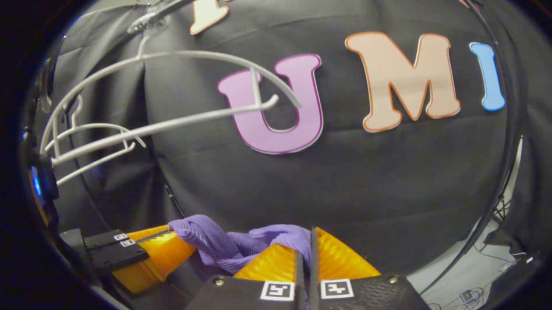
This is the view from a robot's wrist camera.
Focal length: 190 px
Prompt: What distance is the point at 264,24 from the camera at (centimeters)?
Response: 41.9 cm.

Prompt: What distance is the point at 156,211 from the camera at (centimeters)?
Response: 52.5 cm.

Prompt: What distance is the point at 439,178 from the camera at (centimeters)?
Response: 42.3 cm.

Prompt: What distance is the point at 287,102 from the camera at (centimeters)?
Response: 49.3 cm.

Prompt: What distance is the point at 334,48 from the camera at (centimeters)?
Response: 39.1 cm.

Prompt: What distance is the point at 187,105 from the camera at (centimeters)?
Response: 54.1 cm.

